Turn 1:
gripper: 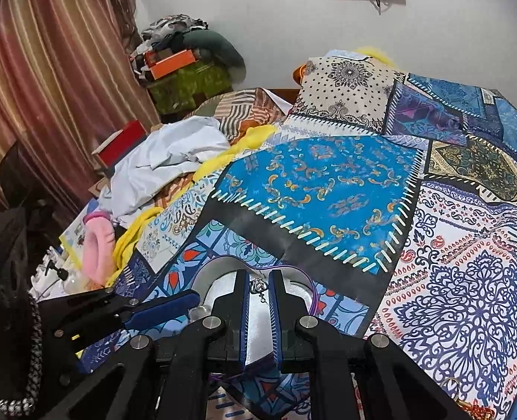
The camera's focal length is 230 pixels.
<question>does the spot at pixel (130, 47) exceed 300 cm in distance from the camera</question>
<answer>No.</answer>
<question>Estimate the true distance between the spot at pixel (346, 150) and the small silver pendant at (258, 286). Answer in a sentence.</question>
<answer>The straight-line distance between the spot at pixel (346, 150) and the small silver pendant at (258, 286) is 22.9 cm.</answer>
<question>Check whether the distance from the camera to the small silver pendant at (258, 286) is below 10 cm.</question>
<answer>No.</answer>
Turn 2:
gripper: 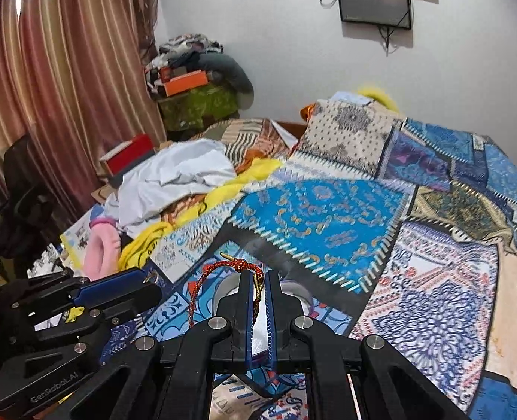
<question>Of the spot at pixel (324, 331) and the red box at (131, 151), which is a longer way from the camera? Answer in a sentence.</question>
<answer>Looking at the spot at pixel (324, 331) and the red box at (131, 151), the one further back is the red box at (131, 151).</answer>
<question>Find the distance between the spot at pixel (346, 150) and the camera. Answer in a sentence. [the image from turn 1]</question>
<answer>The spot at pixel (346, 150) is at a depth of 30.2 cm.</answer>
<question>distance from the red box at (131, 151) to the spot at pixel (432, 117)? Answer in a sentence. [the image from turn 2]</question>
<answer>Measured point to point, the red box at (131, 151) and the spot at pixel (432, 117) are 168.7 cm apart.</answer>
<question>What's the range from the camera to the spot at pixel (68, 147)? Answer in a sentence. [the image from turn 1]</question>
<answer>Along the camera's viewing axis, the spot at pixel (68, 147) is 112.2 cm out.</answer>
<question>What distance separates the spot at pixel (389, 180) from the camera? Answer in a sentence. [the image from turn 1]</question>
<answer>The spot at pixel (389, 180) is at a depth of 24.3 cm.</answer>
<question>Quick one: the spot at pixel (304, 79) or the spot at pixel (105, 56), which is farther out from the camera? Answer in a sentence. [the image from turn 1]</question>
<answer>Of the pair the spot at pixel (105, 56) and the spot at pixel (304, 79), the one farther out is the spot at pixel (105, 56).</answer>
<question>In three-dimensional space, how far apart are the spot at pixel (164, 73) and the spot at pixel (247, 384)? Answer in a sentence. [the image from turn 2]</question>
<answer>The distance from the spot at pixel (164, 73) to the spot at pixel (247, 384) is 172.4 cm.</answer>
